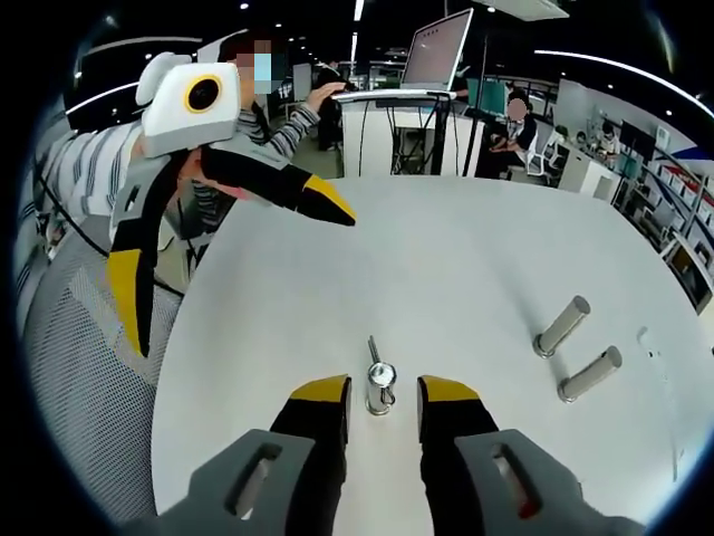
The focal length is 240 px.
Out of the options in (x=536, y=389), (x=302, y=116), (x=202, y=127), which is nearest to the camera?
(x=202, y=127)

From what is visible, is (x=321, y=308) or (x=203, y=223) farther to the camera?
(x=203, y=223)

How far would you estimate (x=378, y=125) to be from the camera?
5.242 feet

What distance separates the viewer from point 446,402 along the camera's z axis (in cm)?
8.1

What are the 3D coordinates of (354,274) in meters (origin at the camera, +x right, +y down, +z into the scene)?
(-0.018, 0.001, 0.245)

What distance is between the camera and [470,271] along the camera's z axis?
0.25 m

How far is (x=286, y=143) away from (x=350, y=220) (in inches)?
19.24

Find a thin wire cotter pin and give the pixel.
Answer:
(373,351)

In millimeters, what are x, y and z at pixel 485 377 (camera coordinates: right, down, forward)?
(91, 83, 160)

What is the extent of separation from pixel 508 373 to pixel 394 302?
123 millimetres

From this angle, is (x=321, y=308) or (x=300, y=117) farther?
(x=300, y=117)

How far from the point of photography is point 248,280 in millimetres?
236

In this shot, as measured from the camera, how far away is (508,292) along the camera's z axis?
22.6 centimetres

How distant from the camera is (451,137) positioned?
5.288 ft

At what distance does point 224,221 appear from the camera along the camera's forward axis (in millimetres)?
332

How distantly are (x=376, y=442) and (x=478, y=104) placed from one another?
183.3 centimetres

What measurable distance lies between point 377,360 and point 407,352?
0.03m

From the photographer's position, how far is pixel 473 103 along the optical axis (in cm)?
126.0
